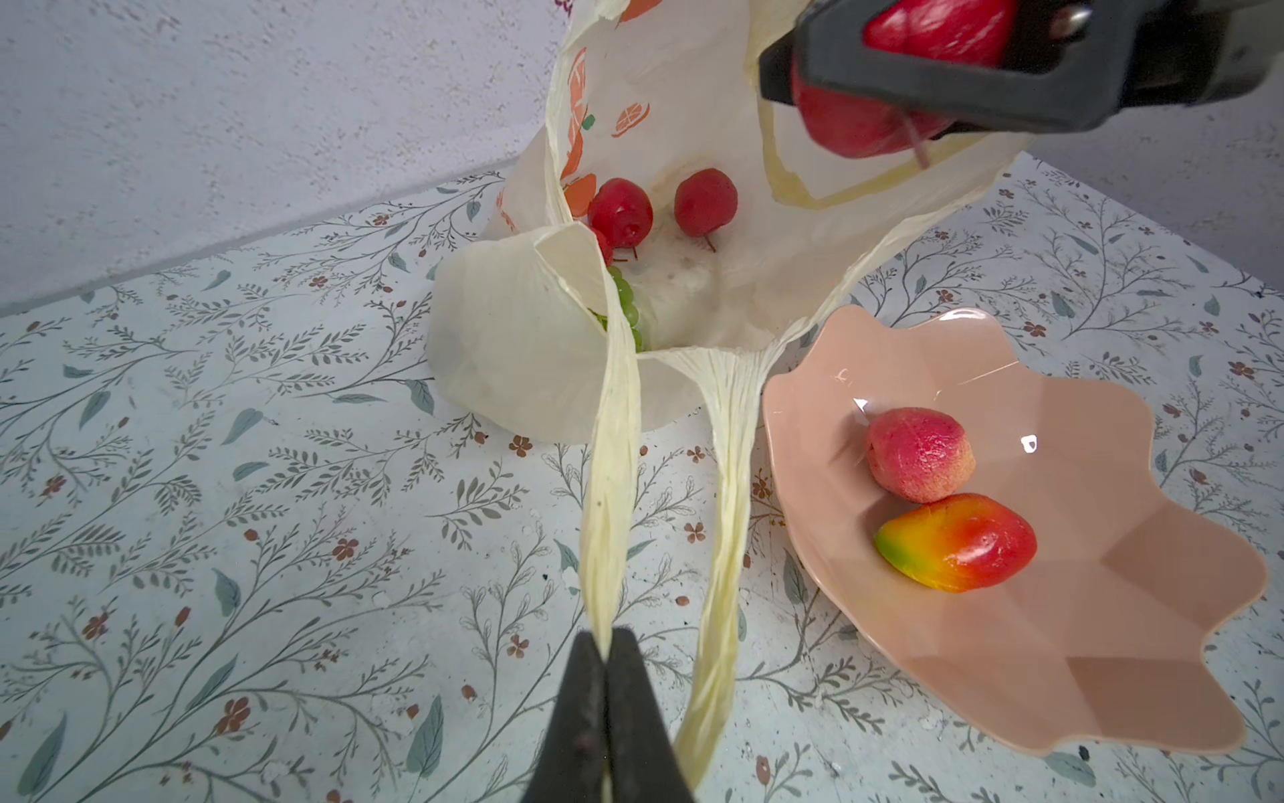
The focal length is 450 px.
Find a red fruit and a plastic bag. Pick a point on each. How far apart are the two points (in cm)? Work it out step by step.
Red fruit: pixel (622, 215), depth ≈ 38.4 cm
Plastic bag: pixel (706, 291), depth ≈ 39.2 cm
Gap across the image ≈ 9.4 cm
Depth gap = 39.2 - 38.4 = 0.8 cm
Total distance = √(gap across the image² + depth gap²) = √(9.4² + 0.8²) = 9.4 cm
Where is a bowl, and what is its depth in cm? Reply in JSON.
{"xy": [1063, 654], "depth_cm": 23.8}
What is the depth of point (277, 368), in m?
0.357
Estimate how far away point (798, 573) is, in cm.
28.4
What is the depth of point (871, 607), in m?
0.240
